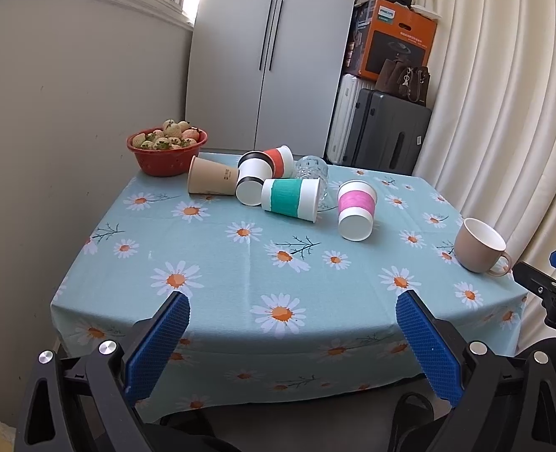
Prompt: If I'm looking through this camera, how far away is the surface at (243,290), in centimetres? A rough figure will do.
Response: 30cm

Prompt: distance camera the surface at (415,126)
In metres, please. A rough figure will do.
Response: 1.22m

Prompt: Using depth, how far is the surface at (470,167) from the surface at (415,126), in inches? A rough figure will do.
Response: 16in

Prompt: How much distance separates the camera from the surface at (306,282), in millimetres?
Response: 330mm

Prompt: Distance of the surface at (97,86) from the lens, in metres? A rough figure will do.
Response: 0.58m

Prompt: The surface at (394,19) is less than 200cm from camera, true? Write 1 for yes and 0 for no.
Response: 1

